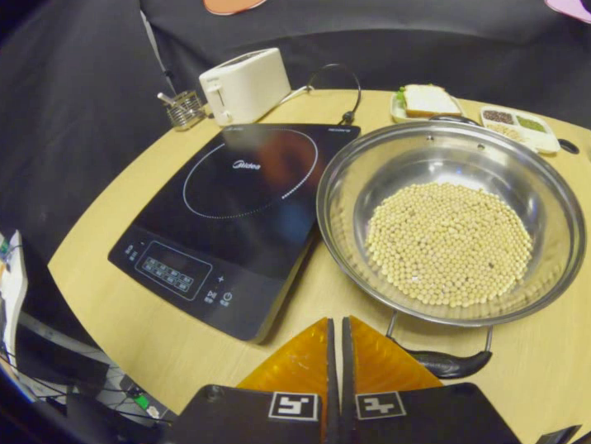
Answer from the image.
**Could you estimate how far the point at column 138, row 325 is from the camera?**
about 27.1 cm

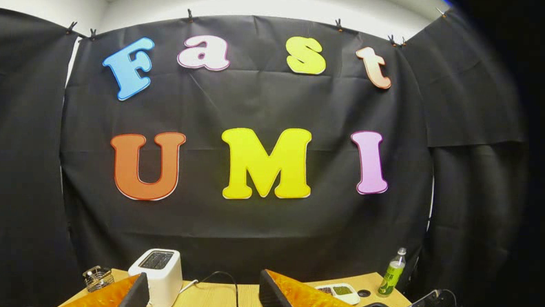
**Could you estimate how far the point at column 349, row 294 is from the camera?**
about 58.8 cm

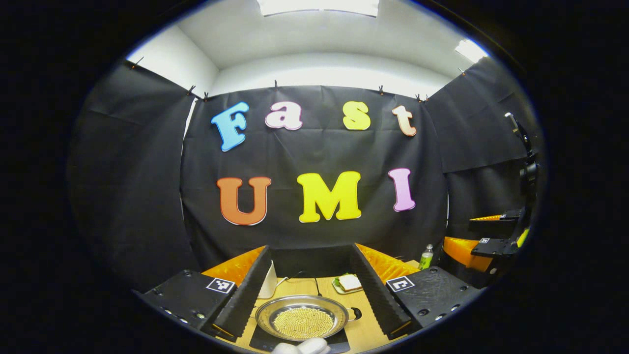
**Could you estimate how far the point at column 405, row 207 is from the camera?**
about 86.1 cm

